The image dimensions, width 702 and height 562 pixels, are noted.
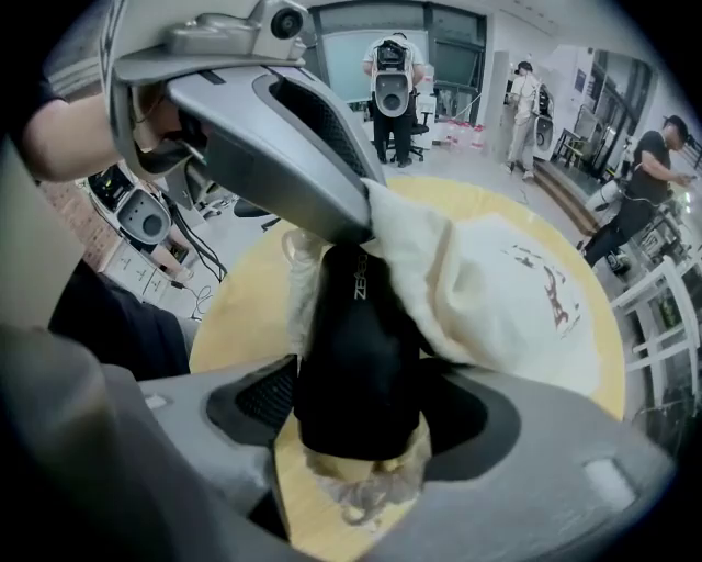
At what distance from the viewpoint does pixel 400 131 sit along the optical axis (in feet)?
5.372
